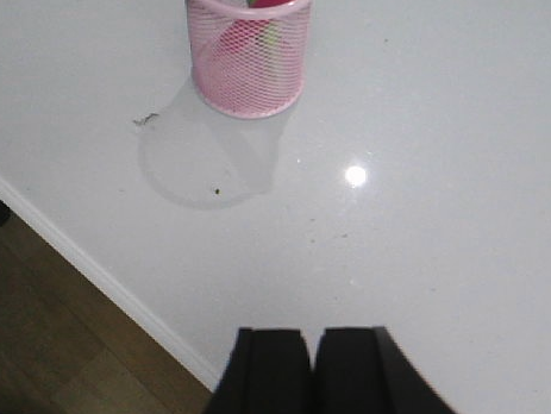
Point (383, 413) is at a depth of 3.5 in.
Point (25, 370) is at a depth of 44.1 in.
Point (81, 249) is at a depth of 14.4 in.
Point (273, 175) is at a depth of 15.5 in.
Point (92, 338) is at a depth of 45.3 in.
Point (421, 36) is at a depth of 18.2 in.
